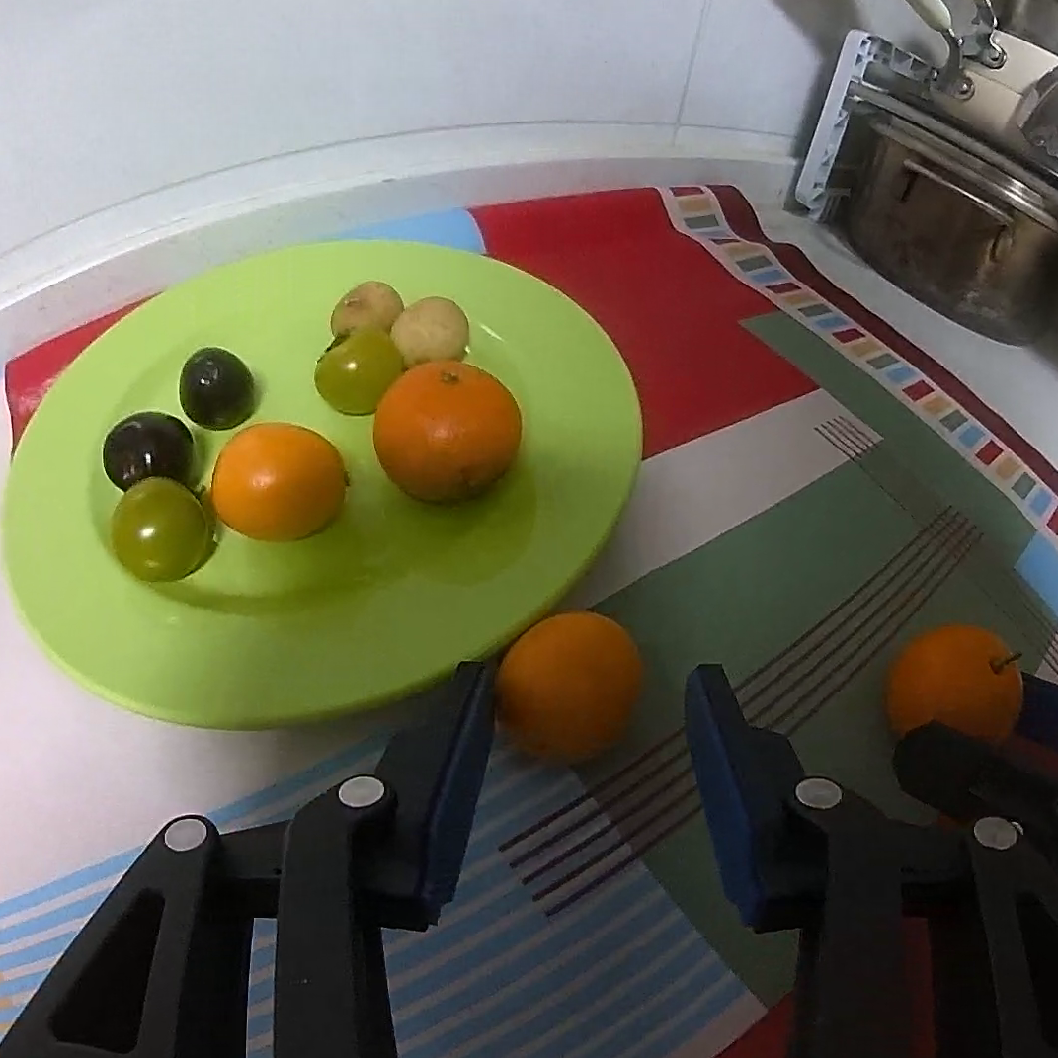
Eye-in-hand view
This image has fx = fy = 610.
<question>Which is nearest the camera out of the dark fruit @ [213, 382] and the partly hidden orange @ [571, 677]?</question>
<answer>That's the partly hidden orange.</answer>
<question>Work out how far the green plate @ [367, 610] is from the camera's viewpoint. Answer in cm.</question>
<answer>Estimated at 14 cm.</answer>
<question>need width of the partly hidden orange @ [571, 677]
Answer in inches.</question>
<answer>My estimate is 1 in.</answer>
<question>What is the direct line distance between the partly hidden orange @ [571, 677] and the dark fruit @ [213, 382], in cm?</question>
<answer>Estimated: 15 cm.</answer>
